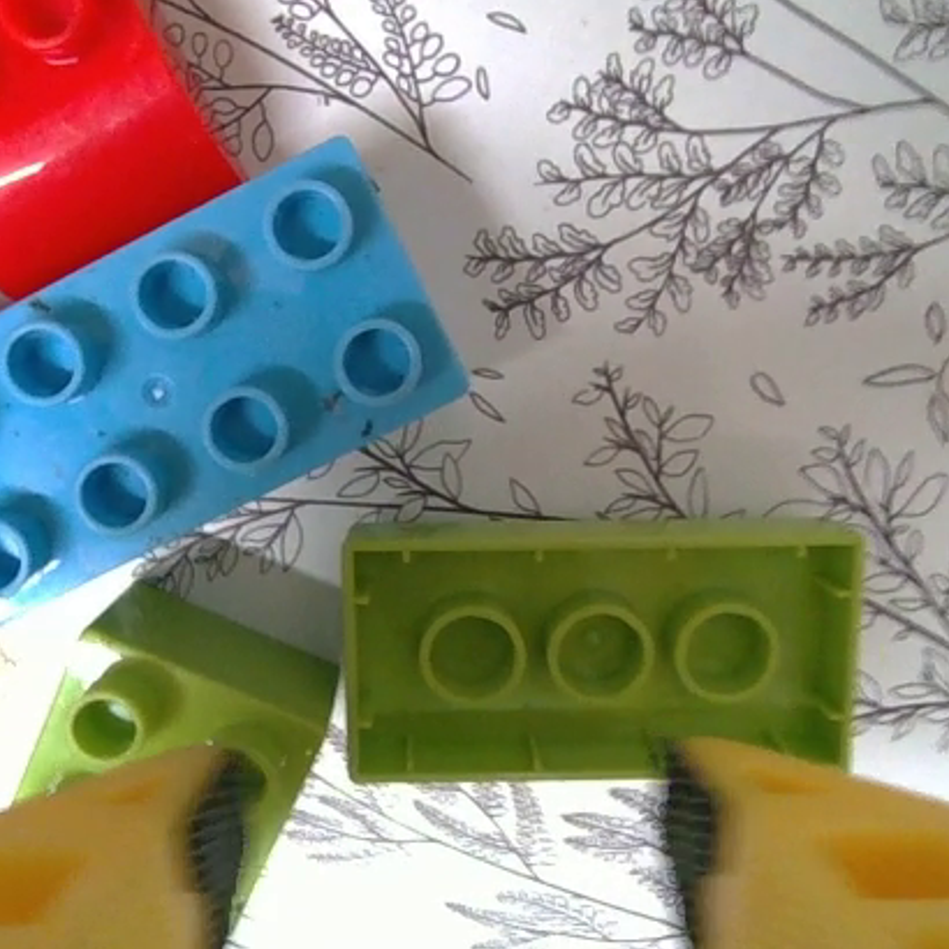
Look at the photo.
**Would pulling the small lime green lego at pixel x=519, y=649 toward the blue lego at pixel x=262, y=334 mean dragging it to the left in the image?**
Yes.

**To pan the camera from the small lime green lego at pixel x=519, y=649 toward the blue lego at pixel x=262, y=334, which way should it not turn, left or right?**
Right.

